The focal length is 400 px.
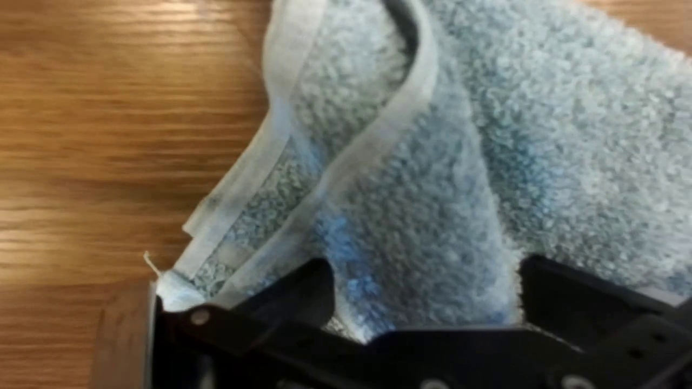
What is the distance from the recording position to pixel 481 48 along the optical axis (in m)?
0.121

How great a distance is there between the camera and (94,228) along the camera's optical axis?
131 millimetres

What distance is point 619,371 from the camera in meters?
0.073

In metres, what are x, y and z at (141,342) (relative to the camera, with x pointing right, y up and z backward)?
(-0.045, -0.032, -0.086)

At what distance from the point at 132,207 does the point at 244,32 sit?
67 millimetres

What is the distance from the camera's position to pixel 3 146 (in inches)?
4.90

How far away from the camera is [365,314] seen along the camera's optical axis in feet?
0.462

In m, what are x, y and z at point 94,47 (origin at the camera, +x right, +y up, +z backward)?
(-0.076, 0.045, -0.119)

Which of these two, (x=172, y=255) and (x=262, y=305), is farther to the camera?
(x=172, y=255)

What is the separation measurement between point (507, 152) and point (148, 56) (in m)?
0.116

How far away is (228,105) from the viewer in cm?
12.4

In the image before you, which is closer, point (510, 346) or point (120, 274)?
point (510, 346)

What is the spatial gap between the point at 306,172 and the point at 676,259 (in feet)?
0.413

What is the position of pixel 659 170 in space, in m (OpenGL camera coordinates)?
(0.099, 0.008, -0.126)

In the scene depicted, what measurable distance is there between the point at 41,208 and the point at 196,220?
0.049 metres

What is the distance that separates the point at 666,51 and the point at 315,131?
0.110 m

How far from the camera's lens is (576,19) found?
0.121m

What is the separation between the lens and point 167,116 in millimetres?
124

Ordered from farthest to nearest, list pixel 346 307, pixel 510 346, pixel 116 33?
pixel 346 307
pixel 116 33
pixel 510 346

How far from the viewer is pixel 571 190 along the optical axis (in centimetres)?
12.9

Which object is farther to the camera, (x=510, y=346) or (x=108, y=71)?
(x=108, y=71)

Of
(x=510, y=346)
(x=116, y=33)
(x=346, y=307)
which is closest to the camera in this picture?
(x=510, y=346)

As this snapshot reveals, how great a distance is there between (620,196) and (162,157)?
148mm
